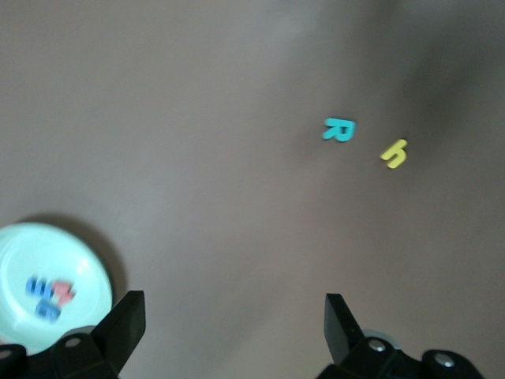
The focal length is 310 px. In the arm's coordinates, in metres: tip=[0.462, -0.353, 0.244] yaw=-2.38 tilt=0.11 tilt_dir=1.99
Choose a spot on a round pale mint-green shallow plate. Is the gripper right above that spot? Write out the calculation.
Round pale mint-green shallow plate: at (55, 283)
Spot straight below the gripper: (254, 204)
Gap right in the image ≈ -0.287 m
Gap up in the image ≈ -0.112 m
Image right, in the arm's axes = (cos(yaw), sin(yaw)) = (cos(-2.38), sin(-2.38)) = (-0.724, -0.690)
Image up, in the arm's axes = (-sin(yaw), cos(yaw)) = (0.690, -0.724)
Move = gap right · image right + gap up · image up = -0.287 · (-0.724, -0.690) + (-0.112) · (0.690, -0.724) = (0.131, 0.279) m
New position = tip + move = (0.462, -0.353) + (0.131, 0.279) = (0.593, -0.074) m
Distance to move = √(0.131² + 0.279²) = 0.308 m
Lined up (within 0.02 m)? 0.308 ≥ 0.02, so no
